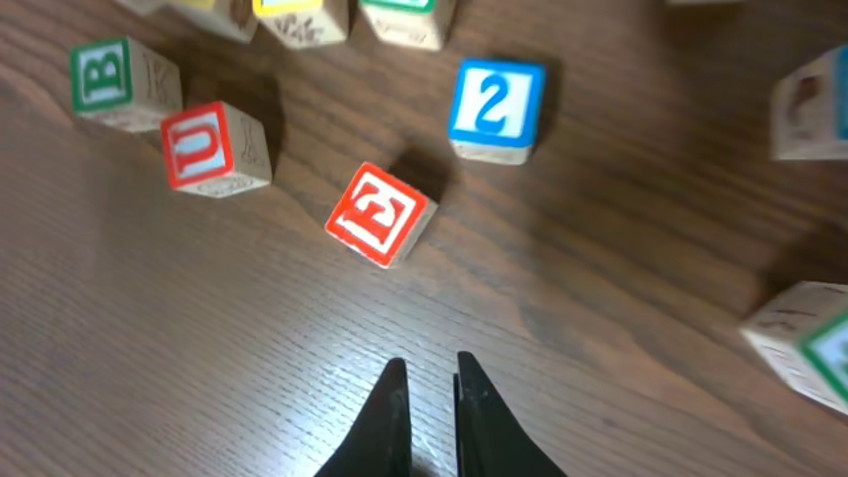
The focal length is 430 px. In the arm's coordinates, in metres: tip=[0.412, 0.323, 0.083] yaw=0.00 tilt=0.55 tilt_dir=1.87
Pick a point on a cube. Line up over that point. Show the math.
Cube: at (498, 85)
Where the gripper would land: (456, 339)
Gap right in the image ~ 0.018 m
Gap up in the image ~ 0.094 m
Image right, in the arm's axes = (cos(yaw), sin(yaw)) = (cos(0.00), sin(0.00)) = (1.000, 0.000)
Image up, in the arm's axes = (-sin(yaw), cos(yaw)) = (0.000, 1.000)
Move = gap right * image right + gap up * image up = 0.018 * (1.000, 0.000) + 0.094 * (0.000, 1.000) = (0.018, 0.094) m
Goal = tip + move = (0.412, 0.323) + (0.018, 0.094) = (0.430, 0.417) m
Length of the move = sqrt(0.018**2 + 0.094**2) = 0.096 m
Lined up before the move (within 0.02 m)? 0.096 >= 0.02, so no
